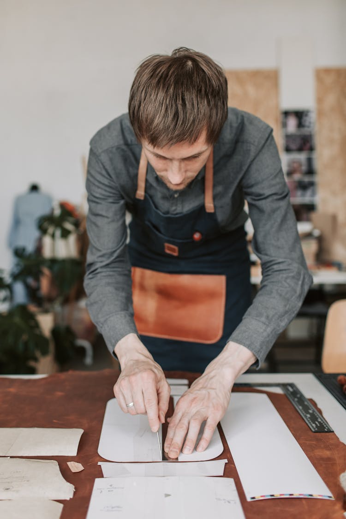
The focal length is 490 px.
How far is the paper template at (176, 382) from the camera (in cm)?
125.1
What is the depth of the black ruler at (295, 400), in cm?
110.1
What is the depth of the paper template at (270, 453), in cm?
90.3
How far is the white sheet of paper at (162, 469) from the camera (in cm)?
85.1
